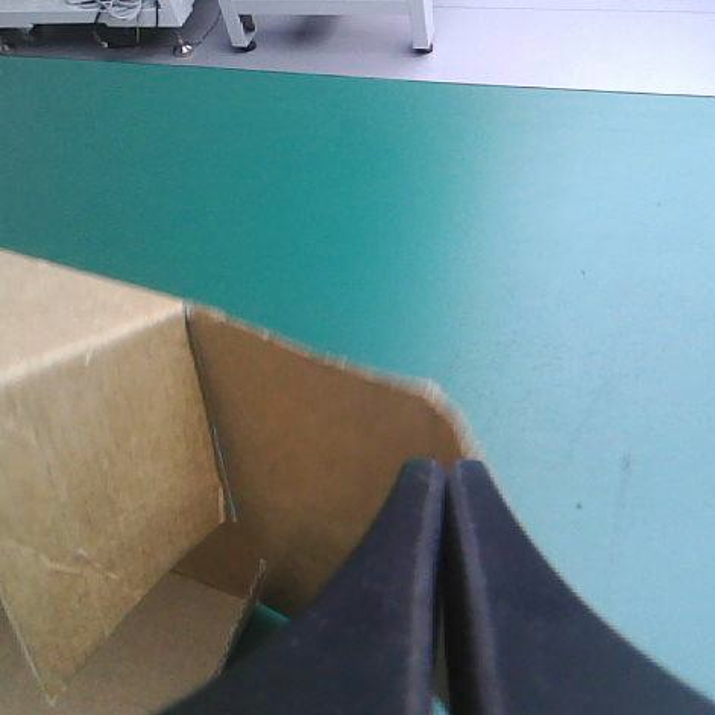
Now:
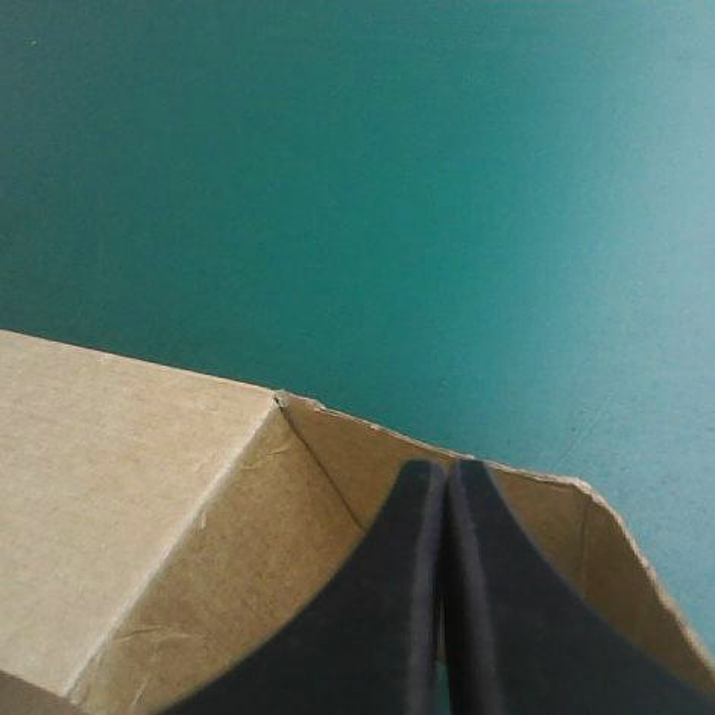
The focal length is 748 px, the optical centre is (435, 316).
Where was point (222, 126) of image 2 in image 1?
[126, 164]
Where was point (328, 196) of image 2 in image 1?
[229, 213]
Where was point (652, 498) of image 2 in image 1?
[517, 408]
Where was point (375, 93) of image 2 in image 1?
[271, 142]
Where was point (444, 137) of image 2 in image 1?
[332, 172]
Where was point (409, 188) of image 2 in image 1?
[303, 207]
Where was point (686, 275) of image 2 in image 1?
[533, 258]
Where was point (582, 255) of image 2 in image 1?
[451, 248]
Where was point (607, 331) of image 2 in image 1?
[475, 298]
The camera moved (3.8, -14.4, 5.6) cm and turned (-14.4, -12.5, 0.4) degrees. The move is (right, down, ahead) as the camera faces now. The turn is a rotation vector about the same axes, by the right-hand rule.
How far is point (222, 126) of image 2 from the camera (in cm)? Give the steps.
In image 1: (126, 164)
Lens distortion: small
Corrected for the turn = (126, 164) rotated by (14.4, 12.5, -0.4) degrees = (285, -28)
Parallax in y = -28 - 126 = -154 px
Pixels from centre = -28 - 316 = -344 px
Depth = (focal length · move down - pixels from centre · move ahead) / parallax = (748 · (-14.4) - (-344) · 5.6) / (-154) = (-10771.2 - (-1926.4)) / (-154) = -8844.8 / (-154) = 57.4 cm
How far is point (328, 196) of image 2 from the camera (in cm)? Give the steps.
In image 1: (229, 213)
Lens distortion: small
Corrected for the turn = (229, 213) rotated by (14.4, 12.5, -0.4) degrees = (389, 18)
Parallax in y = 18 - 196 = -178 px
Pixels from centre = 18 - 316 = -298 px
Depth = (focal length · move down - pixels from centre · move ahead) / parallax = (748 · (-14.4) - (-298) · 5.6) / (-178) = (-10771.2 - (-1668.8)) / (-178) = -9102.4 / (-178) = 51.1 cm
